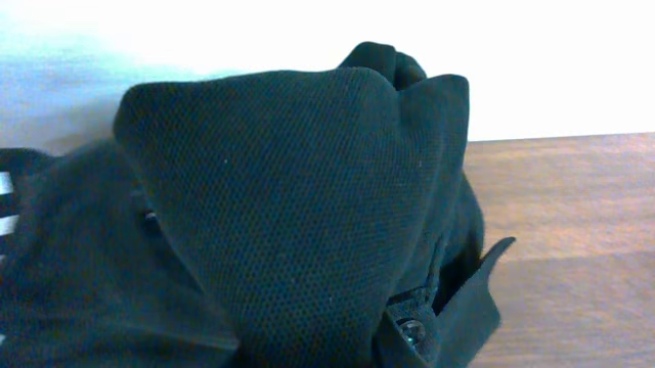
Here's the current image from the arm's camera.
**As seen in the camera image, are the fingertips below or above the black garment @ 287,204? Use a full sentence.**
The fingertips appear below the black garment @ 287,204 in the camera image.

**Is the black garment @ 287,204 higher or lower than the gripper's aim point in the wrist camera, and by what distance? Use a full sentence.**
In tool coordinates, the vertical delta from the gripper's pointing axis to the black garment @ 287,204 is 3.8 centimetres up.

